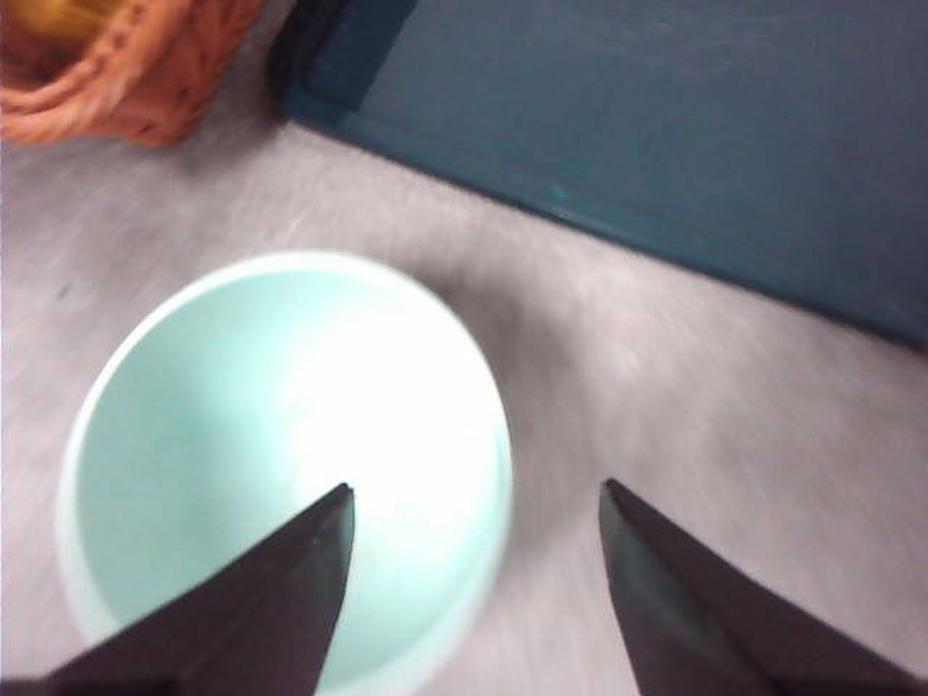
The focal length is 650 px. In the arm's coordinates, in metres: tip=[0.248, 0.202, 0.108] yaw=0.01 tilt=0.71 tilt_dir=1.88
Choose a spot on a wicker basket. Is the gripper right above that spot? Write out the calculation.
Wicker basket: pixel (142, 83)
Where the gripper would land: (544, 522)
Error right in the picture ≈ -0.122 m
Error up in the picture ≈ 0.138 m
Picture right, in the arm's axes = (cos(yaw), sin(yaw)) = (cos(0.01), sin(0.01)) = (1.000, 0.010)
Picture up, in the arm's axes = (-sin(yaw), cos(yaw)) = (-0.010, 1.000)
Move = error right × picture right + error up × picture up = -0.122 × (1.000, 0.010) + 0.138 × (-0.010, 1.000) = (-0.123, 0.137) m
New position = tip + move = (0.248, 0.202) + (-0.123, 0.137) = (0.125, 0.339) m
Length of the move = √((-0.123)² + 0.137²) = 0.184 m
Lined up (within 0.02 m)? 0.184 ≥ 0.02, so no
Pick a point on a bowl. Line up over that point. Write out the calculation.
Bowl: pixel (295, 376)
Where the gripper would land: (544, 522)
Error right in the picture ≈ -0.083 m
Error up in the picture ≈ 0.048 m
Picture right, in the arm's axes = (cos(yaw), sin(yaw)) = (cos(0.01), sin(0.01)) = (1.000, 0.010)
Picture up, in the arm's axes = (-sin(yaw), cos(yaw)) = (-0.010, 1.000)
Move = error right × picture right + error up × picture up = -0.083 × (1.000, 0.010) + 0.048 × (-0.010, 1.000) = (-0.083, 0.047) m
New position = tip + move = (0.248, 0.202) + (-0.083, 0.047) = (0.165, 0.249) m
Length of the move = √((-0.083)² + 0.047²) = 0.095 m
Lined up before the move (within 0.02 m)? 0.095 ≥ 0.02, so no
